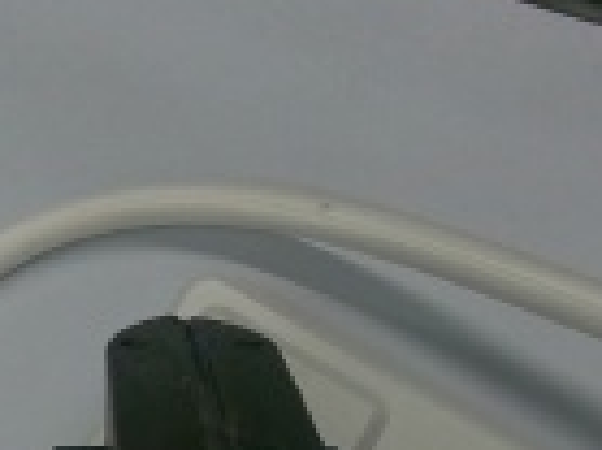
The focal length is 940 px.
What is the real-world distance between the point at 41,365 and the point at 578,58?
10.7 centimetres

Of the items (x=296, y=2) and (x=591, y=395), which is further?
(x=296, y=2)

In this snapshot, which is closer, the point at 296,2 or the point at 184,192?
the point at 184,192

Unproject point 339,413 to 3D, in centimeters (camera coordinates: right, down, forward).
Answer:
(0.5, 2.6, 12.9)

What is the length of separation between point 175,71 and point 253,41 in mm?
15

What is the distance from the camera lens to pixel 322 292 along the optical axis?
16.2cm

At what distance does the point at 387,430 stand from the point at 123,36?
89mm

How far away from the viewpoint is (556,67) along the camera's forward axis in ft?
0.59

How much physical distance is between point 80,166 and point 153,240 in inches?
0.75

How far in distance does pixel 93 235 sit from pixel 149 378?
7.4 centimetres

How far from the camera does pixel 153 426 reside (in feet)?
0.26

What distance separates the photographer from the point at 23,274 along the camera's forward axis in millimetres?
157

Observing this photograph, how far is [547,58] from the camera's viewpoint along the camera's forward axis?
181 mm

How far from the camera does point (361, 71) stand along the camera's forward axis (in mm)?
177

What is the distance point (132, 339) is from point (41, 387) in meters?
0.06

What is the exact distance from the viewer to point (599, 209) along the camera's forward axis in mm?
172

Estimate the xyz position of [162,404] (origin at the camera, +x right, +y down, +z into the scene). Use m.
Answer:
(-0.013, 0.016, 0.084)

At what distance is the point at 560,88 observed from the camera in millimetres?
179

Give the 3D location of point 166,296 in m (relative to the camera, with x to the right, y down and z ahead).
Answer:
(-0.023, 0.012, 0.158)

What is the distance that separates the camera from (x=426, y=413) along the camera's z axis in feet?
0.43
